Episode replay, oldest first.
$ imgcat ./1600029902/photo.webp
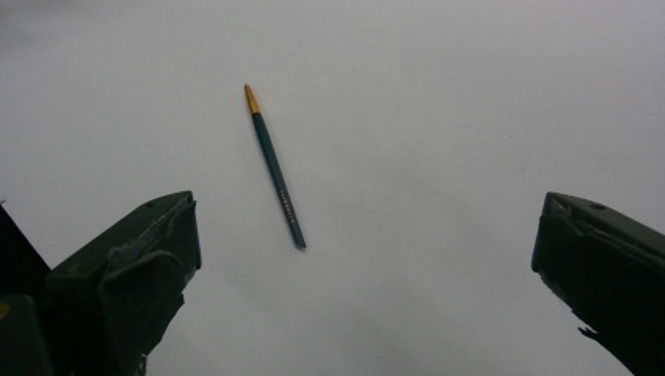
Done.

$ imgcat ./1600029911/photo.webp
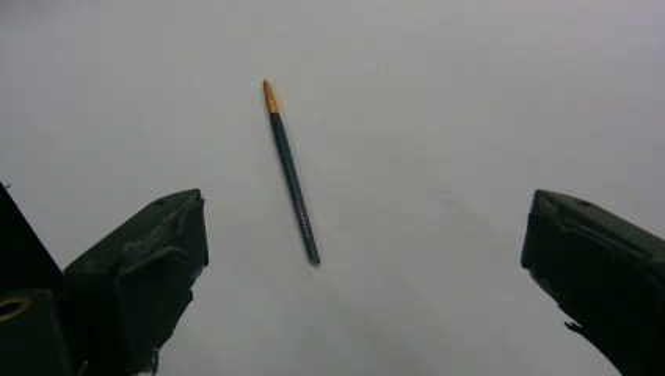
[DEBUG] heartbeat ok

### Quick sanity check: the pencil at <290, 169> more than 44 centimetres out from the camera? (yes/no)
no

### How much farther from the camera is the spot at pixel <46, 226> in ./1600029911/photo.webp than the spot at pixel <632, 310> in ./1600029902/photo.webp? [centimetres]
13.0 centimetres

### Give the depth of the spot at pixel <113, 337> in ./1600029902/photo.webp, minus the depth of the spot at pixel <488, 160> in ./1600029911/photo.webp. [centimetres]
-15.8 centimetres

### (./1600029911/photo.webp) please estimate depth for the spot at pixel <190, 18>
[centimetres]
30.8 centimetres

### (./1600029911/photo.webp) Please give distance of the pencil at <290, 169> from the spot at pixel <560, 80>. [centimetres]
21.6 centimetres

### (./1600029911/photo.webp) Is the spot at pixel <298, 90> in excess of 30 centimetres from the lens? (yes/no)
no

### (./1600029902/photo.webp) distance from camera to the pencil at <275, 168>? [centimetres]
21.5 centimetres

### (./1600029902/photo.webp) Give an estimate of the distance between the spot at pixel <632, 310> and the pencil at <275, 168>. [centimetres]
18.1 centimetres

